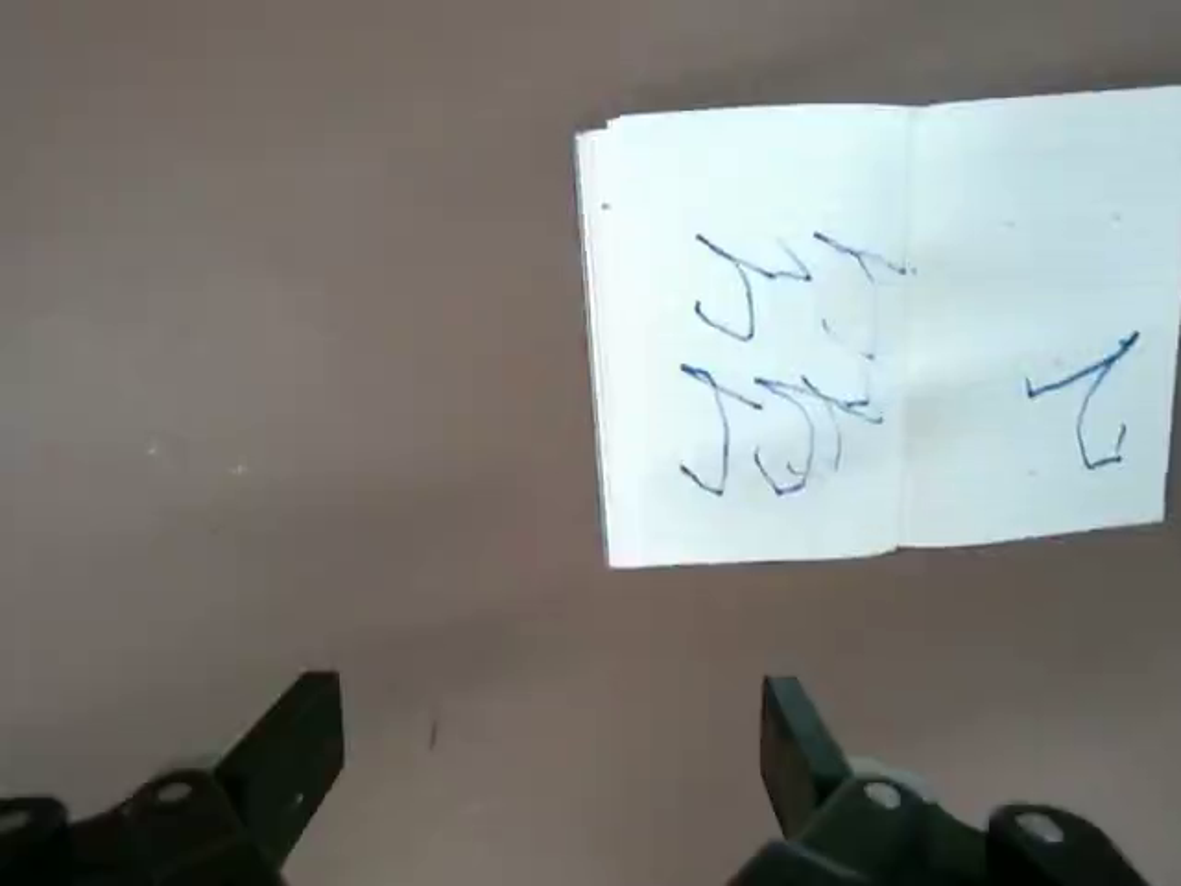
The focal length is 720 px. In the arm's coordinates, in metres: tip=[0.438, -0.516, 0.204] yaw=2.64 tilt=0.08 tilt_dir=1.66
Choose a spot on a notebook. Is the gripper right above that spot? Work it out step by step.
Notebook: pixel (882, 327)
Where the gripper would land: (565, 476)
Offset right in the image ~ 0.150 m
Offset up in the image ~ 0.073 m
Image right, in the arm's axes = (cos(yaw), sin(yaw)) = (cos(2.64), sin(2.64)) = (-0.877, 0.481)
Image up, in the arm's axes = (-sin(yaw), cos(yaw)) = (-0.481, -0.877)
Move = offset right * image right + offset up * image up = 0.150 * (-0.877, 0.481) + 0.073 * (-0.481, -0.877) = (-0.167, 0.008) m
Target = tip + move = (0.438, -0.516) + (-0.167, 0.008) = (0.271, -0.508) m
Distance to move = sqrt((-0.167)**2 + 0.008**2) = 0.167 m
Lined up (within 0.02 m)? 0.167 >= 0.02, so no
